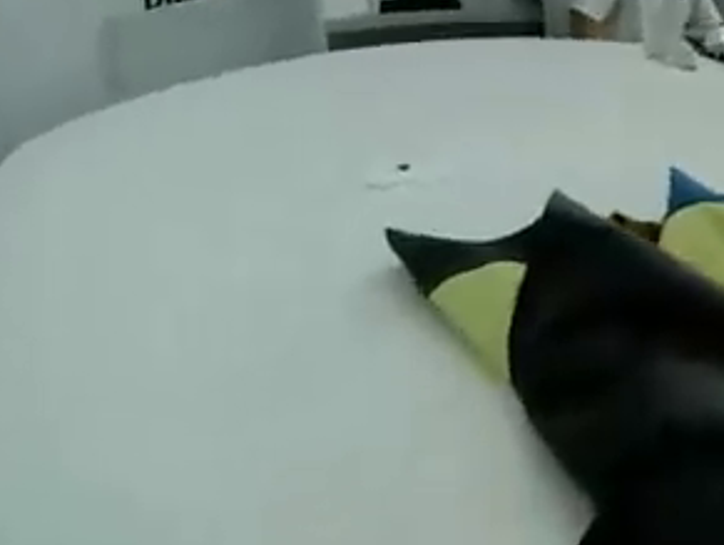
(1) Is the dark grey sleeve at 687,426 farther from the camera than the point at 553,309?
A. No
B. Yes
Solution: A
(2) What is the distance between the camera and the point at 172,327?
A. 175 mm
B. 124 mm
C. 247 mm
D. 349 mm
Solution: C
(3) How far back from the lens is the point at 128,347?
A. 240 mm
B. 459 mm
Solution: A
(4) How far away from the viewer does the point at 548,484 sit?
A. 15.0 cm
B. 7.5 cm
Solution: A
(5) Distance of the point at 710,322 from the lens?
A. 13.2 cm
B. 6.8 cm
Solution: A
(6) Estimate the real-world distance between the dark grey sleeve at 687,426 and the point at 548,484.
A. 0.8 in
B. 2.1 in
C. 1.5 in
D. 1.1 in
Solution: B
